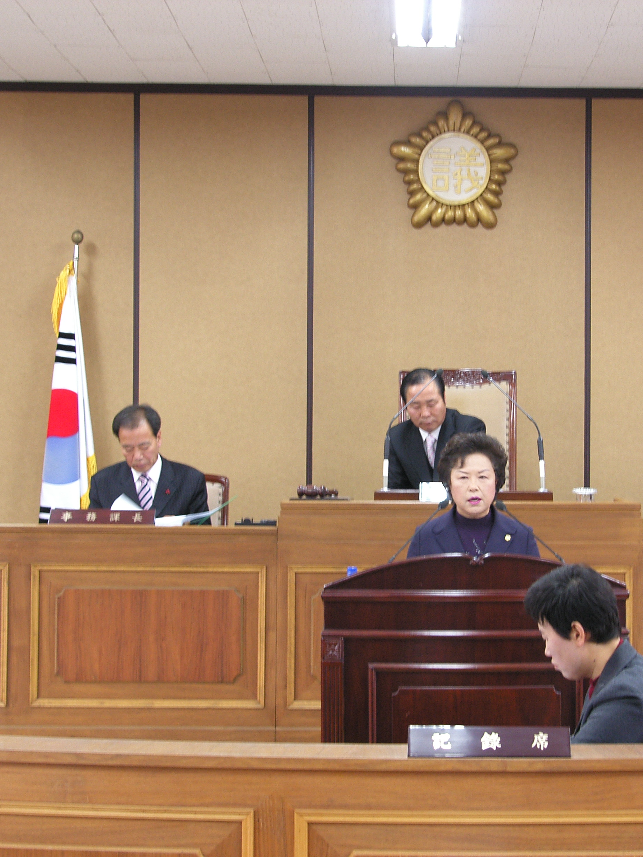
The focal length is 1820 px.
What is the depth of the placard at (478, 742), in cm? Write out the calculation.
Edges: (408, 740), (569, 740)
Actual span ≈ 31.1 cm
Span in the image = 569 − 408 = 161 px
Distance from the camera = focal length × actual span ÷ span in the image = 1820 × 31.1 ÷ 161 = 351.6 cm
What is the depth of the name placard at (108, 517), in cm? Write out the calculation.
Edges: (49, 516), (155, 517)
Actual span ≈ 36.1 cm
Span in the image = √((155 − 49)² + (517 − 516)²) = 106 px
Distance from the camera = focal length × actual span ÷ span in the image = 1820 × 36.1 ÷ 106 = 619.8 cm
